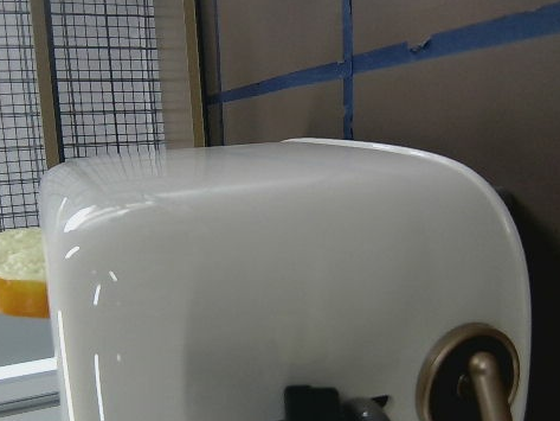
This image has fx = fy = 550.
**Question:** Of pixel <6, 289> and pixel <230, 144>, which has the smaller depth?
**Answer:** Pixel <6, 289>.

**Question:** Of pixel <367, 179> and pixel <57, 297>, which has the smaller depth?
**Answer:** Pixel <57, 297>.

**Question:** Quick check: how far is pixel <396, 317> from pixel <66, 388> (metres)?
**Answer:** 0.094 meters.

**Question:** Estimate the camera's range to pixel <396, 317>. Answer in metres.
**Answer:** 0.163 meters.

